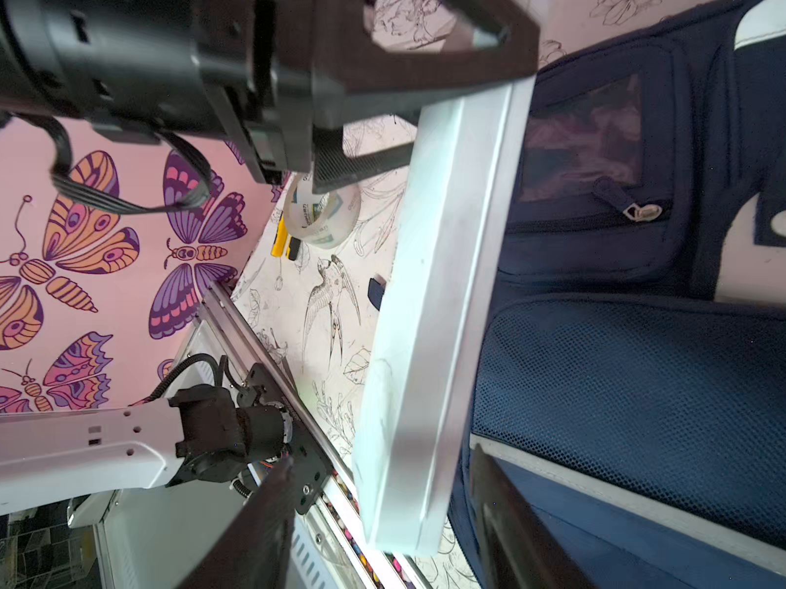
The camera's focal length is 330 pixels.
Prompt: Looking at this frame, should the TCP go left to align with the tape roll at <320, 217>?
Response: Yes.

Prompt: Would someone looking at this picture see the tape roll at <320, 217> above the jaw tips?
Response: Yes.

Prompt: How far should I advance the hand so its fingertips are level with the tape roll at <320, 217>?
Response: 35.4 cm.

